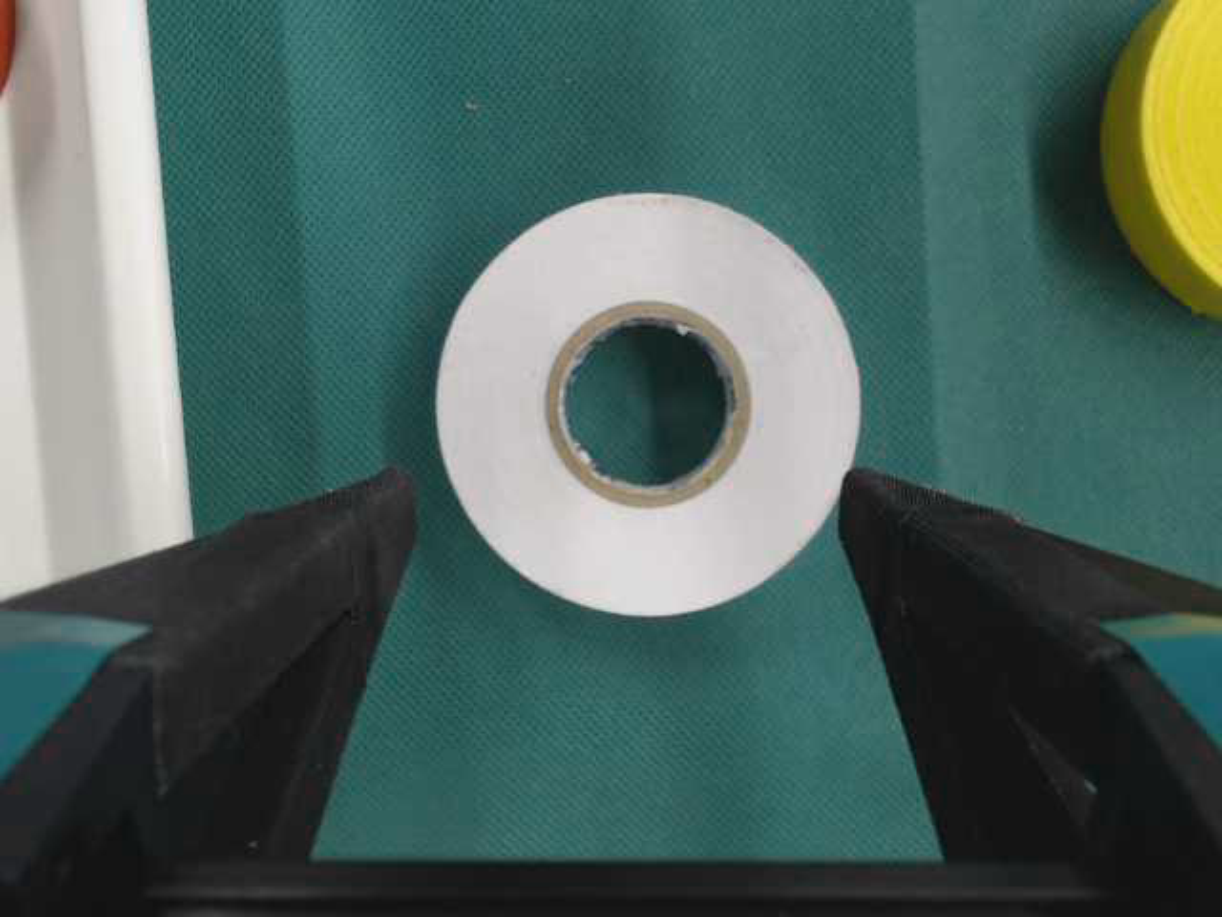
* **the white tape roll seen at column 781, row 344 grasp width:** 2.9 in
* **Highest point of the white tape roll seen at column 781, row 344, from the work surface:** 0.8 in
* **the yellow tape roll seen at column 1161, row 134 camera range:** 8.4 in
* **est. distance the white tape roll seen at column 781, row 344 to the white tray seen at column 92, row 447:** 5.1 in
